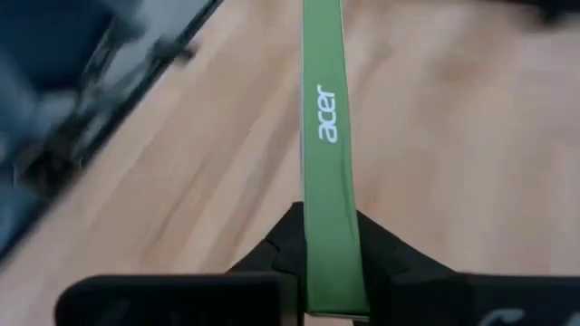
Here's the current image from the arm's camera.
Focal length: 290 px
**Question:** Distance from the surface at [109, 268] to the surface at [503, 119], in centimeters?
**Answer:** 36.8

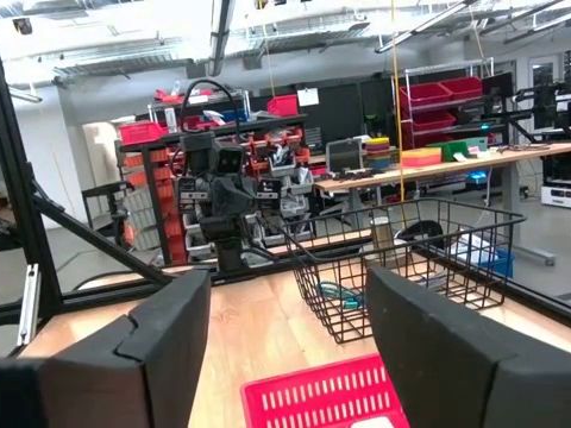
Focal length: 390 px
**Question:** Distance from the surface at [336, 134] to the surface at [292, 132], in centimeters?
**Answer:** 266.3

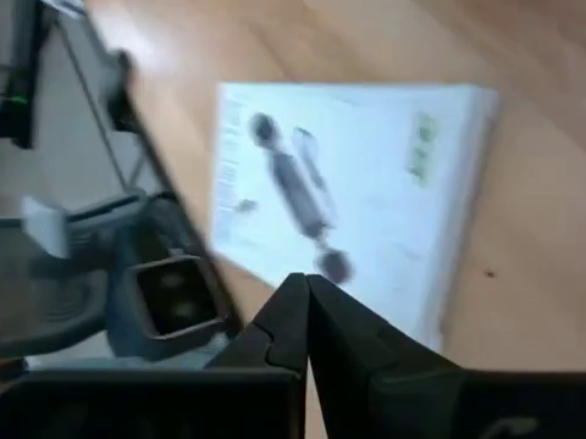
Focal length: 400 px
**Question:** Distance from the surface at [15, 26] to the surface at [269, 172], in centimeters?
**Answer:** 49.1

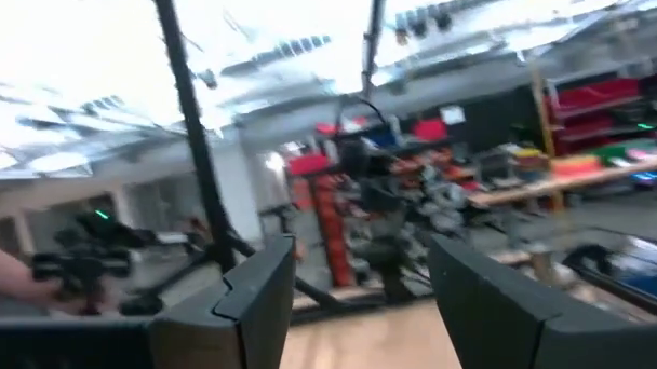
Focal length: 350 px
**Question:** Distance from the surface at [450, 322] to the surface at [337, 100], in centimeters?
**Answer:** 521.1

